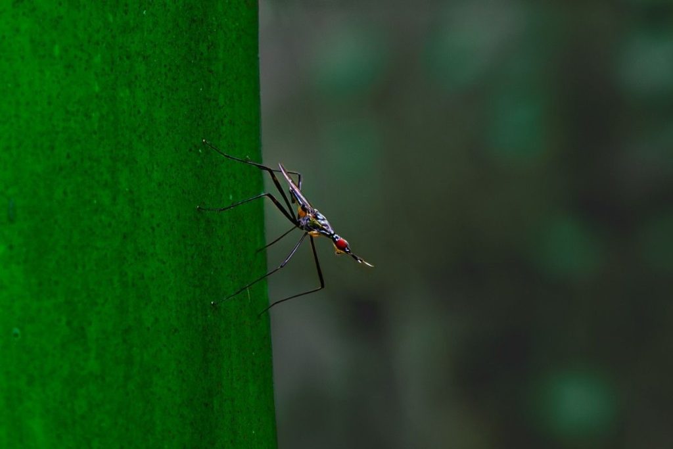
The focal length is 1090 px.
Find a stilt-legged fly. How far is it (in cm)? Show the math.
Position in the image: (300, 222)
Endpoints: (204, 139), (324, 285)
Apparent size = √((324 − 204)² + (285 − 139)²) = 189 px
Physical size ≈ 1.6 cm
Depth = focal length × physical size ÷ apparent size = 1090 × 1.6 ÷ 189 = 9.2 cm
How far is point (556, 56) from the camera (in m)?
0.119
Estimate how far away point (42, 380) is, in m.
0.060
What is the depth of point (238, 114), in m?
0.069
